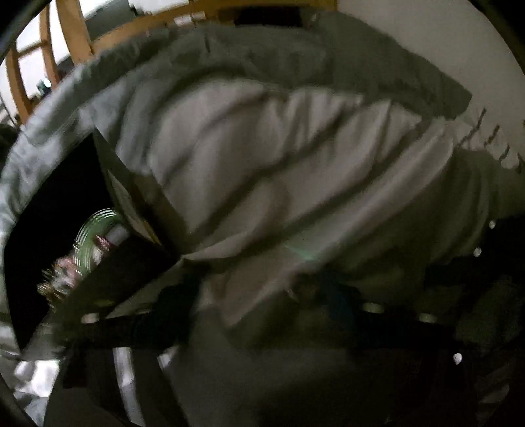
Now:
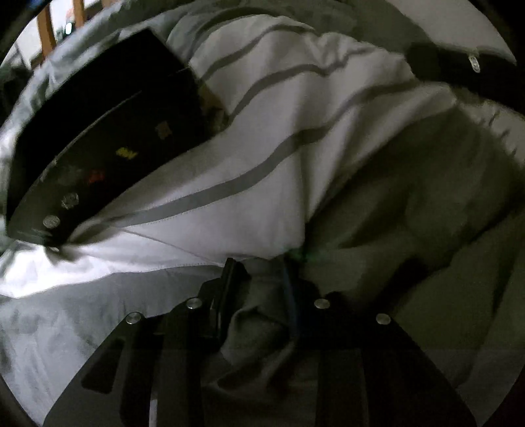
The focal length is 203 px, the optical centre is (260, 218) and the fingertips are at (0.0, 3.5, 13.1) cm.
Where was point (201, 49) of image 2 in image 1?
[156, 143]
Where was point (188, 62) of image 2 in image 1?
[145, 161]
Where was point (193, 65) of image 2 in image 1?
[152, 166]
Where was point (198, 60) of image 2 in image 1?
[155, 159]
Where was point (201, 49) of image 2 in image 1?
[156, 144]
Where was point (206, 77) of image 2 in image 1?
[165, 187]
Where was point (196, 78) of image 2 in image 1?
[151, 192]
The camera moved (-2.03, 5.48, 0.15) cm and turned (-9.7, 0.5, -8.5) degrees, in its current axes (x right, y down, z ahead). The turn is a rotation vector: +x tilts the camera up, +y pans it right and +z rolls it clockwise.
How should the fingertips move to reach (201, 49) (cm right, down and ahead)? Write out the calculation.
In image 1: (156, 143)
Lens distortion: too large to triangulate
Depth: about 13.6 cm
Right of the camera: about -5.7 cm
Down from the camera: about -16.2 cm
From the fingertips = (right, down, depth) - fingertips = (-5.7, -16.2, 13.6) - (0.0, 3.5, 13.1) = (-5.7, -19.7, 0.5) cm
Between the fingers? no
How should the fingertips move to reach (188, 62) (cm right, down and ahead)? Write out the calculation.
In image 1: (145, 161)
Lens distortion: too large to triangulate
Depth: about 14.8 cm
Right of the camera: about -7.2 cm
Down from the camera: about -15.6 cm
From the fingertips = (right, down, depth) - fingertips = (-7.2, -15.6, 14.8) - (0.0, 3.5, 13.1) = (-7.2, -19.1, 1.7) cm
Between the fingers? no
